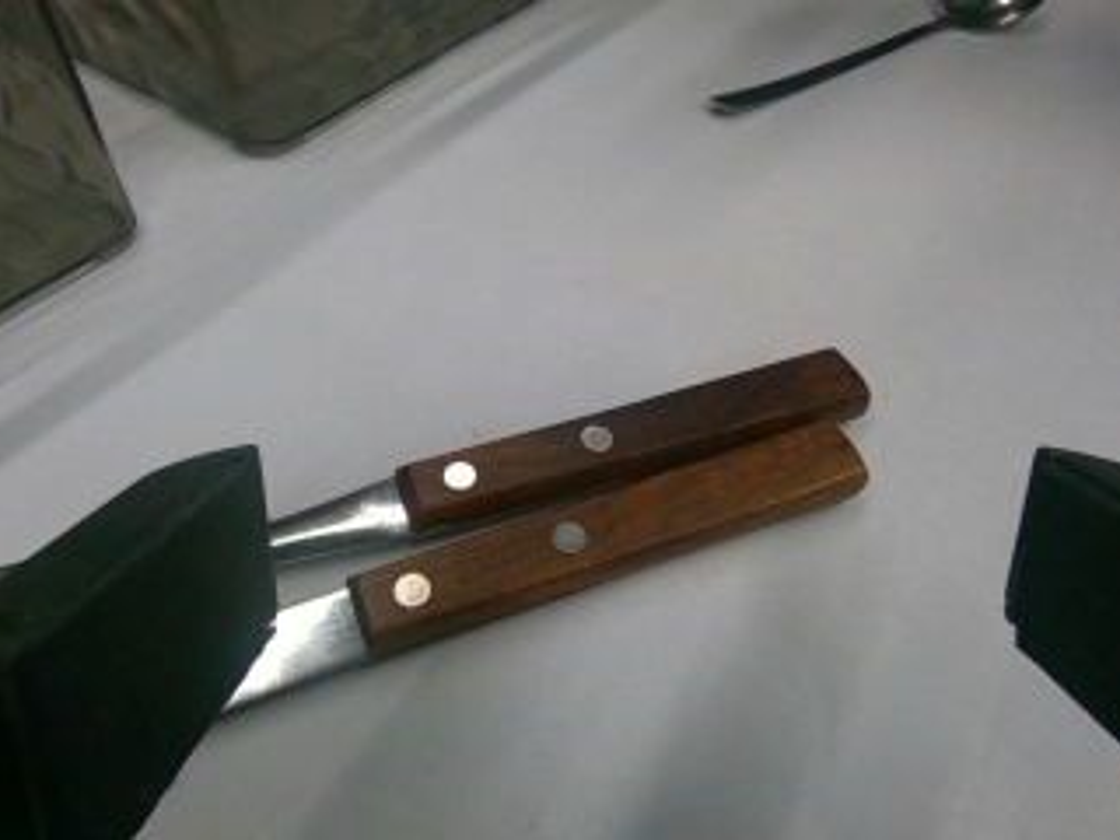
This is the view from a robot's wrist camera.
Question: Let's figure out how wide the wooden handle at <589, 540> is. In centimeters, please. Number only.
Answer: 1.4

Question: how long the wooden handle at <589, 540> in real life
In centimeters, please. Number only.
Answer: 9.8

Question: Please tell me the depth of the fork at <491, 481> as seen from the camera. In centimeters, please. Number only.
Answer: 13.8

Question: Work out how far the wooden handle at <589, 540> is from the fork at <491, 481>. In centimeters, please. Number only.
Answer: 2.1

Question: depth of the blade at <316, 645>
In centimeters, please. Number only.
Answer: 12.2

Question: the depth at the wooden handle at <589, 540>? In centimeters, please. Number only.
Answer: 13.3

